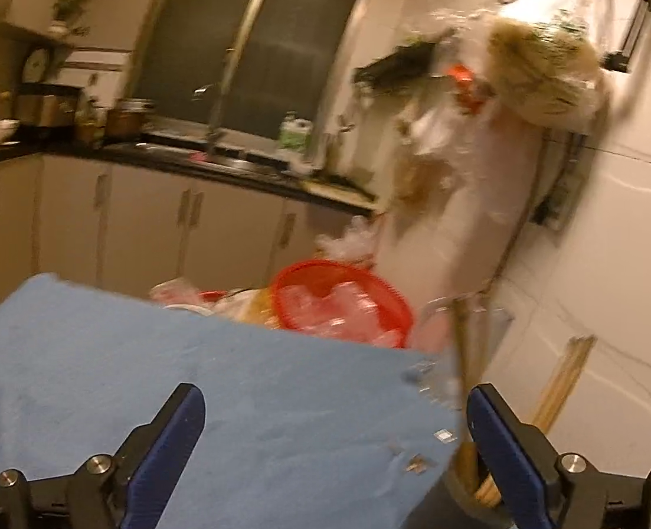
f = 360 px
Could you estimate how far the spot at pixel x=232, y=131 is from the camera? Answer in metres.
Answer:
1.822 metres
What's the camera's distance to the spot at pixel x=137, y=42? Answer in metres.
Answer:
1.460 metres
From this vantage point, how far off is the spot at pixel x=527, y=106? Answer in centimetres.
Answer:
50.3 centimetres
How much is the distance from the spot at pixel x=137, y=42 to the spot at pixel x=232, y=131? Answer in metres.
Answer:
0.764 metres
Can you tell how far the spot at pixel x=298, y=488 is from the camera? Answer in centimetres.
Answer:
27.0 centimetres
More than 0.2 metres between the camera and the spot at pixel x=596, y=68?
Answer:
yep
